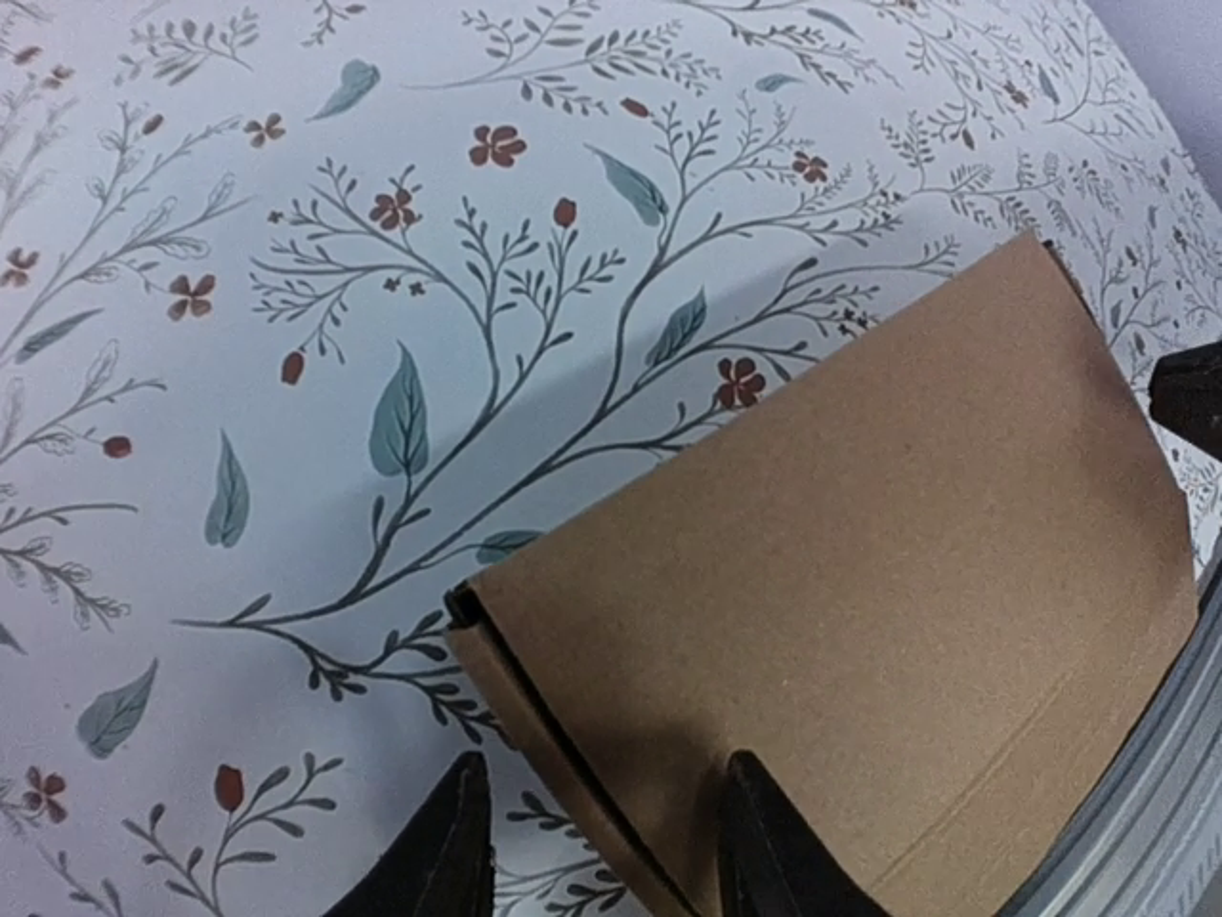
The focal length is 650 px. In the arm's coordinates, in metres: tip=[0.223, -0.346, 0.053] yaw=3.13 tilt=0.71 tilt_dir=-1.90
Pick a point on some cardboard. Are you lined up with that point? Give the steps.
Cardboard: pixel (909, 587)
Going straight down, the gripper lands at: (607, 785)
Error right in the image ~ 0.058 m
Error up in the image ~ 0.031 m
Image right, in the arm's axes = (cos(yaw), sin(yaw)) = (cos(3.13), sin(3.13)) = (-1.000, 0.012)
Image up, in the arm's axes = (-sin(yaw), cos(yaw)) = (-0.012, -1.000)
Move = error right * image right + error up * image up = 0.058 * (-1.000, 0.012) + 0.031 * (-0.012, -1.000) = (-0.058, -0.030) m
Goal = tip + move = (0.223, -0.346) + (-0.058, -0.030) = (0.165, -0.376) m
Distance to move = sqrt((-0.058)**2 + (-0.030)**2) = 0.065 m
Lined up (within 0.02 m)? 0.065 >= 0.02, so no
